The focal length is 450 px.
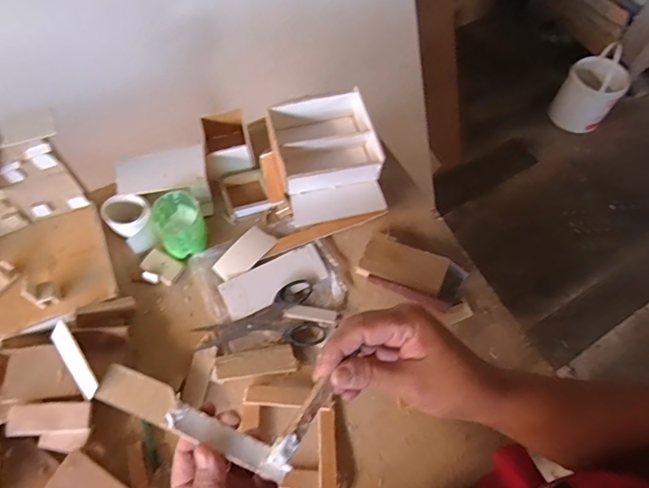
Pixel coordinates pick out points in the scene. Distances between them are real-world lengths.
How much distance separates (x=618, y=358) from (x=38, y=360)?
153.8 centimetres

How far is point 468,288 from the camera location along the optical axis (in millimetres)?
570

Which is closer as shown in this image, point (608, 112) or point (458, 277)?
point (458, 277)

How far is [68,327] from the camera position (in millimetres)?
480

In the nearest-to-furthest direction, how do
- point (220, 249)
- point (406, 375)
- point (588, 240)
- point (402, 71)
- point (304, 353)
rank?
point (406, 375) → point (304, 353) → point (220, 249) → point (402, 71) → point (588, 240)

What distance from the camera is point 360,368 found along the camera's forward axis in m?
0.311

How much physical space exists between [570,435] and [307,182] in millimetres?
388

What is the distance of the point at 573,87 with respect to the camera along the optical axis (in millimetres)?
1976

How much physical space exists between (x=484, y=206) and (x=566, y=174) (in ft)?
1.037

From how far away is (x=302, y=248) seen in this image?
57.3 centimetres

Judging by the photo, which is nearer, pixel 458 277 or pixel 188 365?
pixel 188 365

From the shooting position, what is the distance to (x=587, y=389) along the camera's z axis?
0.350m

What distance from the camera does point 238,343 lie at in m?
0.517

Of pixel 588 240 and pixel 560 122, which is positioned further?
pixel 560 122

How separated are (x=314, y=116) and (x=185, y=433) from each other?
44.4cm

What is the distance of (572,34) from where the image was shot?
7.696 ft

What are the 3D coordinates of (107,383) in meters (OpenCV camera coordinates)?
(-0.231, 0.148, 0.463)

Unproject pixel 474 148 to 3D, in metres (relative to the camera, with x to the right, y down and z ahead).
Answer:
(0.785, -0.504, 2.385)

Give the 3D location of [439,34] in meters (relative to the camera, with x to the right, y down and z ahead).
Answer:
(0.410, -0.745, 1.606)

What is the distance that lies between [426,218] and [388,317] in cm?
33.1

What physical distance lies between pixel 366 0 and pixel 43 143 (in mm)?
1002

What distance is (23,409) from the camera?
0.447 m

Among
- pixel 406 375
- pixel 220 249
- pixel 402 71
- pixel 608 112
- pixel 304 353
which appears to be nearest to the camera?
pixel 406 375
